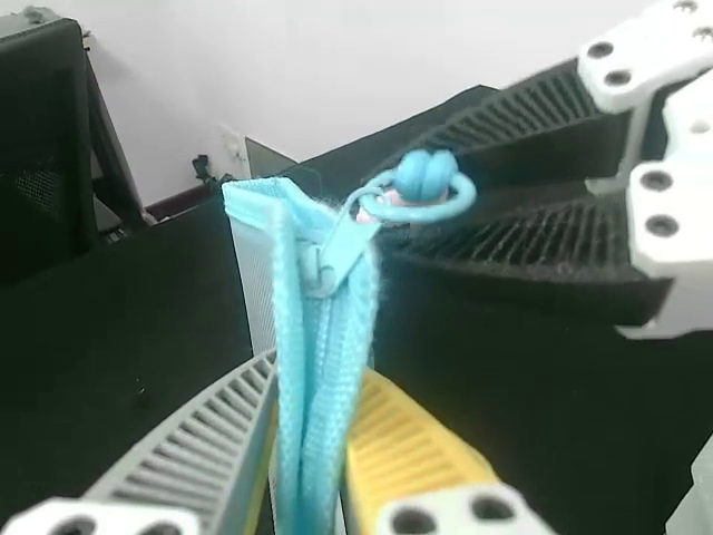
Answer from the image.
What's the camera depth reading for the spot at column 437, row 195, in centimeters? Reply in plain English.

The spot at column 437, row 195 is at a depth of 15.0cm.

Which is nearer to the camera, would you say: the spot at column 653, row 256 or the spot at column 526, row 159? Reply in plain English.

Comparing the spot at column 653, row 256 with the spot at column 526, row 159, the nearer to the camera is the spot at column 653, row 256.

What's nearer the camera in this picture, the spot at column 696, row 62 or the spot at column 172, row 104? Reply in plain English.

Weighing the spot at column 696, row 62 against the spot at column 172, row 104 for camera distance, the nearer is the spot at column 696, row 62.

